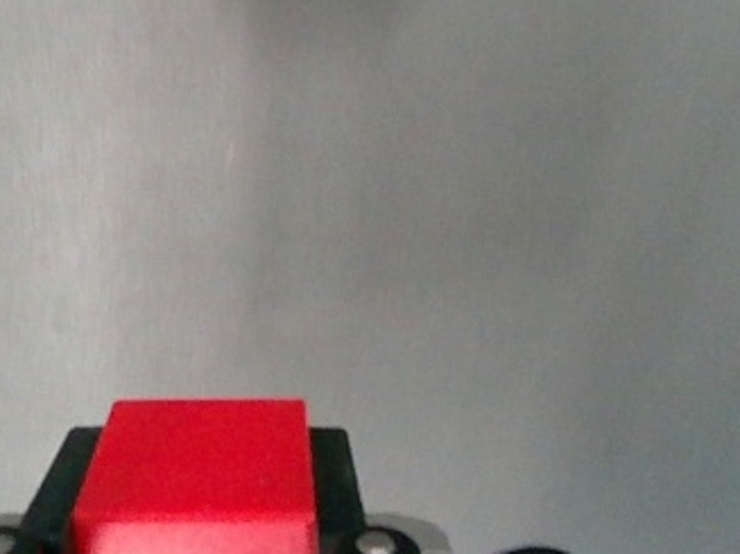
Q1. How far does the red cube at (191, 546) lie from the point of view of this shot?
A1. 12.8 cm

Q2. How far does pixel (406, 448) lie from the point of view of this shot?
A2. 31.9 cm

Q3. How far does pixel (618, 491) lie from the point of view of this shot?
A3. 34.8 cm

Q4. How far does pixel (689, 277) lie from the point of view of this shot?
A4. 29.4 cm

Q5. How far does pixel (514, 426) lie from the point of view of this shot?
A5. 32.1 cm

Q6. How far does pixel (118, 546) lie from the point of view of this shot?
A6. 12.6 cm

